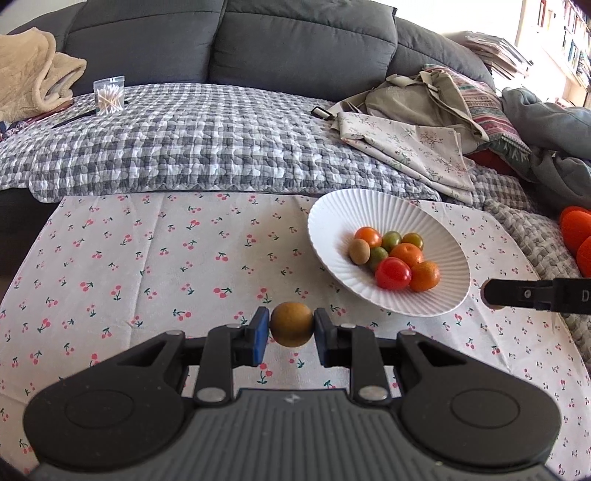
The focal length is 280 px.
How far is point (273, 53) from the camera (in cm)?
68.6
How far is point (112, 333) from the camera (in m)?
0.209
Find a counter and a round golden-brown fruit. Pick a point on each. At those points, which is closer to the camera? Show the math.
Counter: at (148, 266), depth ≈ 27.3 cm
Round golden-brown fruit: at (292, 328), depth ≈ 13.8 cm
Depths: 13.8 < 27.3
Answer: round golden-brown fruit
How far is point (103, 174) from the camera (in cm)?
33.5
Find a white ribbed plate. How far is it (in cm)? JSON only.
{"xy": [332, 222], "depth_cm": 33.9}
